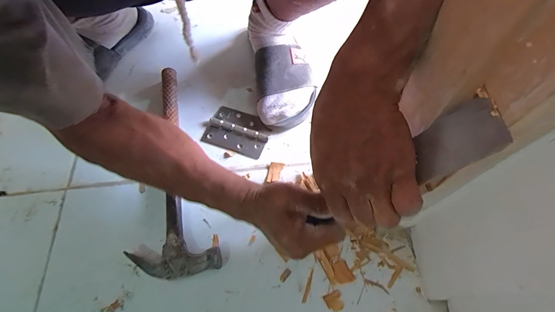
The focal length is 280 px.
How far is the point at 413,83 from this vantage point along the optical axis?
0.769ft

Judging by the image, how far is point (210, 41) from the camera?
568 mm

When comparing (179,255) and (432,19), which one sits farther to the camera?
(179,255)

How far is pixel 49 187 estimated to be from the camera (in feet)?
1.43

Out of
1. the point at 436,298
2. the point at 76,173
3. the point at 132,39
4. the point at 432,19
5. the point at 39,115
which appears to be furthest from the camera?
the point at 132,39

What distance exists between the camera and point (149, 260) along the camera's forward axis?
1.205 feet

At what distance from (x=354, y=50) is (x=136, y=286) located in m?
0.38

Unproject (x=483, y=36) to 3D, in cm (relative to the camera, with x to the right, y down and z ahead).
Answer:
(11.7, -6.8, 16.1)

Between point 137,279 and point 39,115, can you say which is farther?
point 137,279

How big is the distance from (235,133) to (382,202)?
29.9 cm

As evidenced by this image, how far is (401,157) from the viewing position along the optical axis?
204 mm

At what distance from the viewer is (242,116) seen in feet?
1.59

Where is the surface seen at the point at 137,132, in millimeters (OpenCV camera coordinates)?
(-155, -27, 315)

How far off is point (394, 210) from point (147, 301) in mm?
347

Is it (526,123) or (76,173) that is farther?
(76,173)

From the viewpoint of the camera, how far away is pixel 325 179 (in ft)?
0.75

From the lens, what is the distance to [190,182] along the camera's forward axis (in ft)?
1.01

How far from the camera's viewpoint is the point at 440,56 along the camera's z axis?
0.645ft

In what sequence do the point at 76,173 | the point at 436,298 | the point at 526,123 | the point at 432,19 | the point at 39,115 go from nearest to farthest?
the point at 526,123, the point at 432,19, the point at 39,115, the point at 436,298, the point at 76,173

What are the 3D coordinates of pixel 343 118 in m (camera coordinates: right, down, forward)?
(0.050, -0.029, 0.216)

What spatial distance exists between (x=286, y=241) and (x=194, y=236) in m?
0.16

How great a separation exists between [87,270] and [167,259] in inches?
5.72

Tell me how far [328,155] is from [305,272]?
21.1cm
